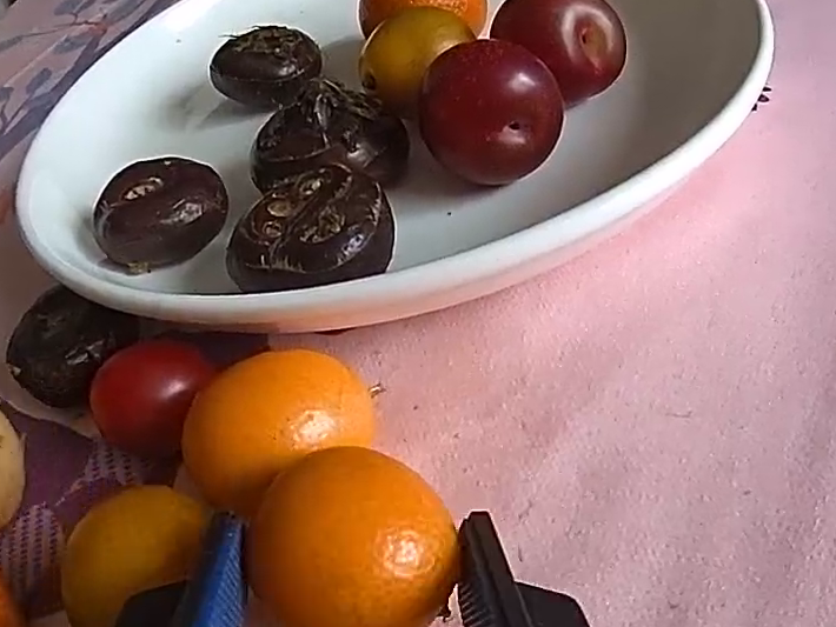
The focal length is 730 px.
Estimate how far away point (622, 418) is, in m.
0.15
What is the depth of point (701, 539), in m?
0.12
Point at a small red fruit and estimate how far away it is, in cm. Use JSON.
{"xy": [490, 108], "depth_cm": 17.3}
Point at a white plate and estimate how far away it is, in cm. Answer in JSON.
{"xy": [692, 12], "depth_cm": 20.6}
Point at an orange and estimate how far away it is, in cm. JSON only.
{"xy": [352, 559], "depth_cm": 10.7}
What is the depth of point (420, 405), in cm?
16.7
